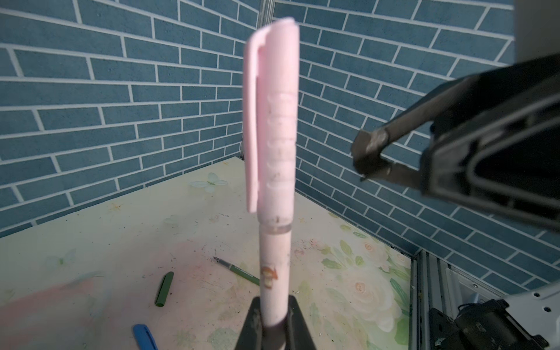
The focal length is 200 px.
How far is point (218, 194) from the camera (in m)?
0.61
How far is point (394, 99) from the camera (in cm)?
52.9
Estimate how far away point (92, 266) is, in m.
0.36
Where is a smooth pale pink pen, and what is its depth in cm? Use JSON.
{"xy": [271, 62], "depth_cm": 5.6}
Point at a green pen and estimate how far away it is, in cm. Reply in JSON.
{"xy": [232, 267], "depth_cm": 41.8}
